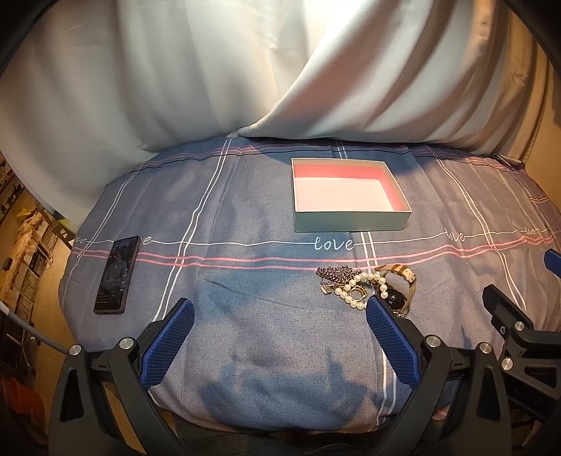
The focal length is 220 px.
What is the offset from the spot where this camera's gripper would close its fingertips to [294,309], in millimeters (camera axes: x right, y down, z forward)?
(18, 58, 131)

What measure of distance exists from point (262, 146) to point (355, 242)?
0.364 m

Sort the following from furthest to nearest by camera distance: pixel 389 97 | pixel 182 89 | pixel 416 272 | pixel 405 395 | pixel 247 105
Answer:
1. pixel 247 105
2. pixel 182 89
3. pixel 389 97
4. pixel 416 272
5. pixel 405 395

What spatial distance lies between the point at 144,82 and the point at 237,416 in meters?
0.636

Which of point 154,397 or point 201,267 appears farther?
point 201,267

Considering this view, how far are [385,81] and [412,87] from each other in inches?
3.69

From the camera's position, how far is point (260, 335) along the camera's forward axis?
9.45 inches

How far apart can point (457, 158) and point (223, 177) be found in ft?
2.317

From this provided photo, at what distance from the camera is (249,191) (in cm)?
42.8

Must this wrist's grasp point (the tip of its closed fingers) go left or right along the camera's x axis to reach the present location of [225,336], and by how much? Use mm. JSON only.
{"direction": "left", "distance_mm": 68}

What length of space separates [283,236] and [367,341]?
20.3cm

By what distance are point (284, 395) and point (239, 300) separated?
5.40 inches

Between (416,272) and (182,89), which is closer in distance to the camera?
(416,272)

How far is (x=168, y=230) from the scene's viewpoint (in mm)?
376

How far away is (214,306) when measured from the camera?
26.9 centimetres

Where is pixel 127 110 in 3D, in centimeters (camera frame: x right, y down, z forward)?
(-40.5, -33.5, 39.0)

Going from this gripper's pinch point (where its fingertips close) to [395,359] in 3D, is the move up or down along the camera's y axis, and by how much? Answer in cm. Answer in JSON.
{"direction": "down", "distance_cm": 1.7}

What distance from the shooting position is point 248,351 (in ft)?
0.747

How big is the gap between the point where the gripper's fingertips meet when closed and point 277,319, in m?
0.141

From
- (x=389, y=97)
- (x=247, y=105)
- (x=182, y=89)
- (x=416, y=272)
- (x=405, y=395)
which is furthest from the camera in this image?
(x=247, y=105)

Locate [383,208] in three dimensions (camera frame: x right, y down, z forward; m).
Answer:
(0.199, -0.053, 0.380)

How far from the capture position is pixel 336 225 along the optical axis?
1.104 feet

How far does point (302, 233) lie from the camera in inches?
13.80

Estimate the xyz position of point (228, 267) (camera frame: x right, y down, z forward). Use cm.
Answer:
(-7.6, 4.7, 31.3)

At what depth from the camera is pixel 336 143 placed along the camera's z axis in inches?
20.65

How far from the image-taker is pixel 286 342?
23.3 cm

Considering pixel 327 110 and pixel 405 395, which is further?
pixel 327 110
